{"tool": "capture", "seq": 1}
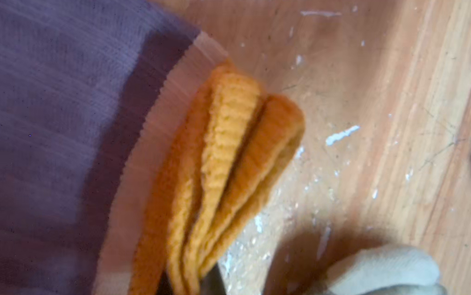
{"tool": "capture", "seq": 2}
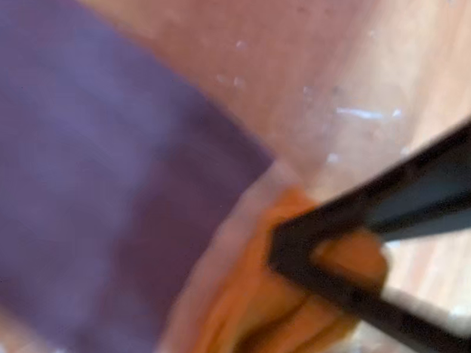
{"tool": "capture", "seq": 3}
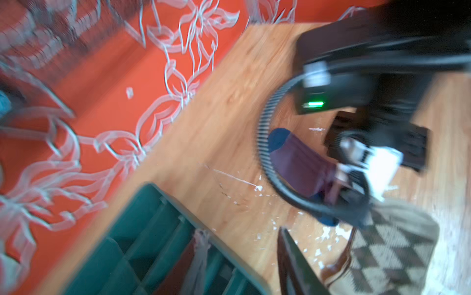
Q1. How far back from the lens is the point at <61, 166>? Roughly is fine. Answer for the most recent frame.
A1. 39 cm

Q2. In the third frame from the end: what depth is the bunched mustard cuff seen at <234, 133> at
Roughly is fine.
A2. 8 cm

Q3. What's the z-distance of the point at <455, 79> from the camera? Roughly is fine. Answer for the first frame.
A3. 18 cm

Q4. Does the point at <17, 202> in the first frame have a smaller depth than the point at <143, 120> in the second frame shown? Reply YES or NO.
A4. YES

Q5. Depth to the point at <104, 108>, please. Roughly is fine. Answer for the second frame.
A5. 13 cm

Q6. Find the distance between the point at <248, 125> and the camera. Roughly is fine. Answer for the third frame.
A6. 43 cm

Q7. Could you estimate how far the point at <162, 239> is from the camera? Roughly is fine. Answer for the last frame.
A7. 34 cm

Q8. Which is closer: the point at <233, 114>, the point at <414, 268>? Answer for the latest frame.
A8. The point at <414, 268>

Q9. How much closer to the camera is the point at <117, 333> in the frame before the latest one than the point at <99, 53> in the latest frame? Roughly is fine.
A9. 25 cm

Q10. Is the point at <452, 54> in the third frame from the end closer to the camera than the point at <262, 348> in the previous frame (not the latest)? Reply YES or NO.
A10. NO

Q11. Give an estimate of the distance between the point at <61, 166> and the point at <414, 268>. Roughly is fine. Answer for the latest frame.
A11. 68 cm

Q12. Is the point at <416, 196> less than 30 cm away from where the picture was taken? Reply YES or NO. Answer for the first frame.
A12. YES

